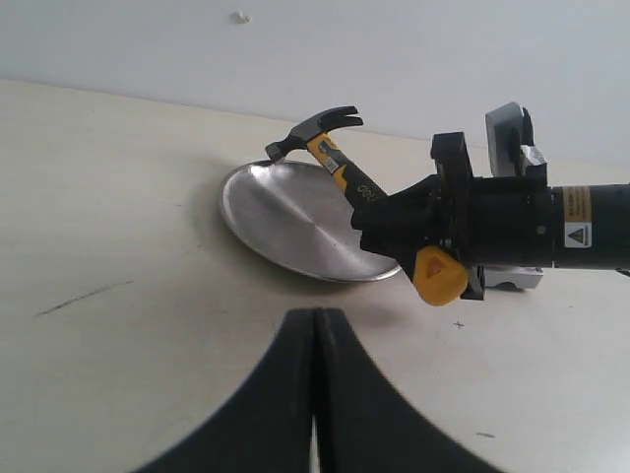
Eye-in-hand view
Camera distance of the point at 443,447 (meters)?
0.064 meters.
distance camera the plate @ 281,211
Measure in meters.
0.505 meters.
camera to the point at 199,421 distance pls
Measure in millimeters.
293 millimeters.
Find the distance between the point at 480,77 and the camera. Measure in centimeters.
76.6 centimeters.
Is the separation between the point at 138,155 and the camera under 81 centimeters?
Yep.
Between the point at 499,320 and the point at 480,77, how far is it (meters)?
0.450 meters.
